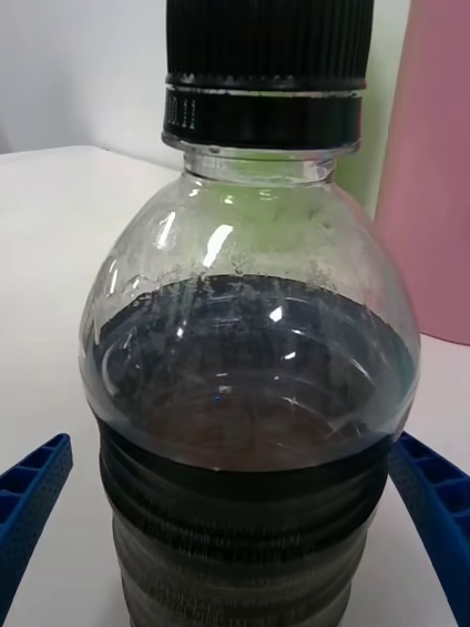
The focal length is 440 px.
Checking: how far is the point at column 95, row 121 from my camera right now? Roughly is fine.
Approx. 89 centimetres
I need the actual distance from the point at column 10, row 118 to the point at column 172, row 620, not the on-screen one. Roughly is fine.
Approx. 143 centimetres
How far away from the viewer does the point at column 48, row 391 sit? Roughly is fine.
Approx. 25 centimetres
